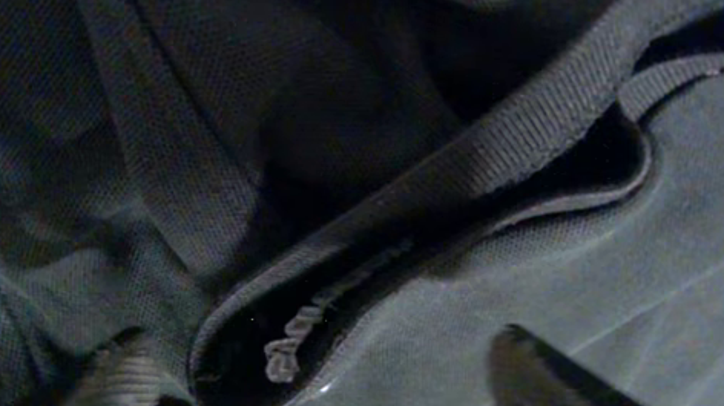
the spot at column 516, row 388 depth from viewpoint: 9.0 centimeters.
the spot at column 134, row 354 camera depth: 8.8 centimeters.
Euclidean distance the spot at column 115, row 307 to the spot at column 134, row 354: 3.3 centimeters.
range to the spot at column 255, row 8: 9.7 centimeters.
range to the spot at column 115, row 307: 11.6 centimeters.
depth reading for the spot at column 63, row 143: 9.6 centimeters.
